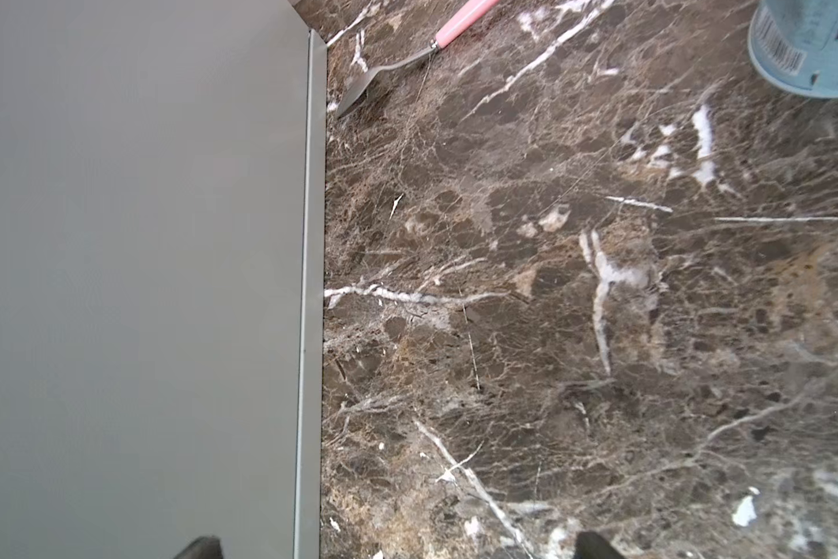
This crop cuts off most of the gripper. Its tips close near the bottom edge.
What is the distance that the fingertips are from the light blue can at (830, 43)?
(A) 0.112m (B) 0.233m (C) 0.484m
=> (B) 0.233m
